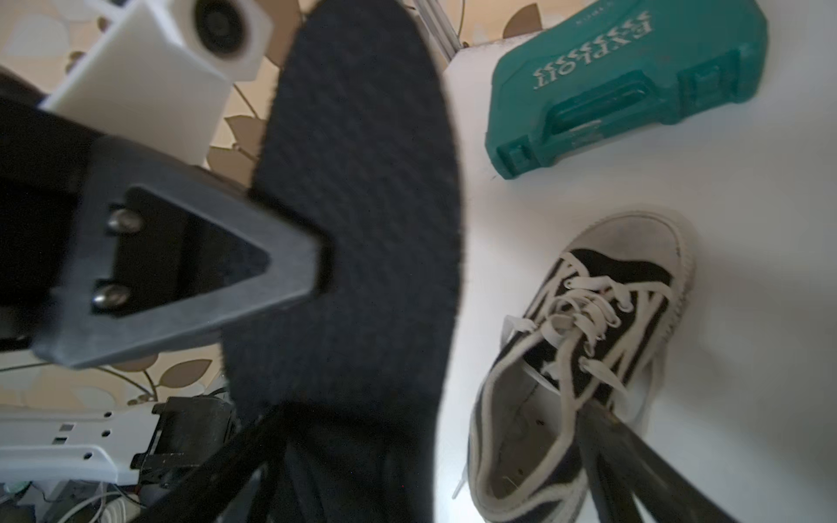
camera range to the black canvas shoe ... 19 centimetres
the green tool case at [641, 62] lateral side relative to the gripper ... Right
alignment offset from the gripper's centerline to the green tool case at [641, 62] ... Right by 20 centimetres, then up by 12 centimetres
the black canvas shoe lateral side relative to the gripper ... Right
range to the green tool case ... 27 centimetres
